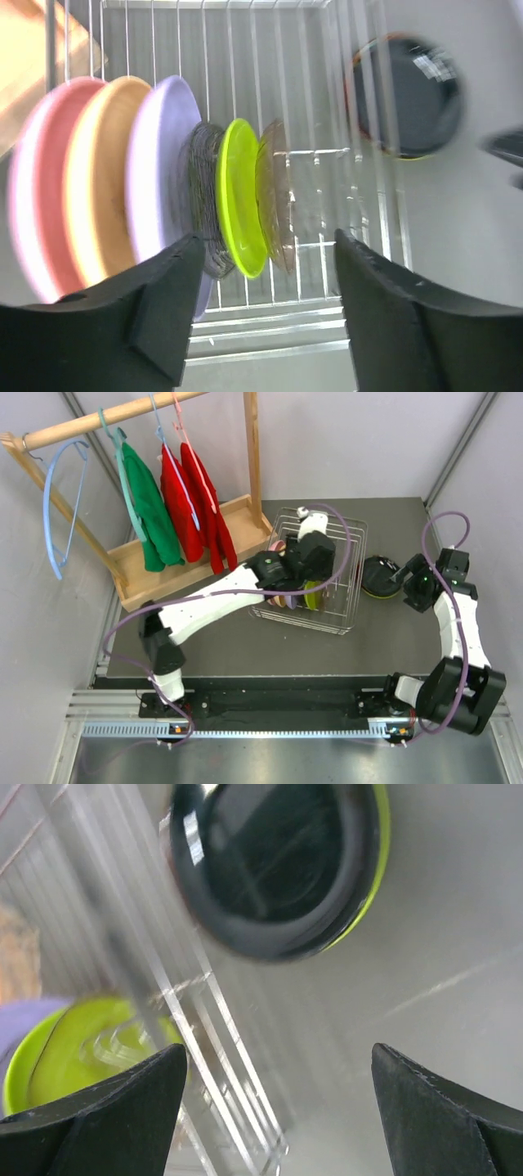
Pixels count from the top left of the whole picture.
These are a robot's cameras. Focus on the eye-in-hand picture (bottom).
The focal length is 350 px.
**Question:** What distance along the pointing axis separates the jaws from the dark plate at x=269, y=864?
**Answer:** About 14.1 cm

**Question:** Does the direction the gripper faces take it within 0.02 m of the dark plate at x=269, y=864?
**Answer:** Yes

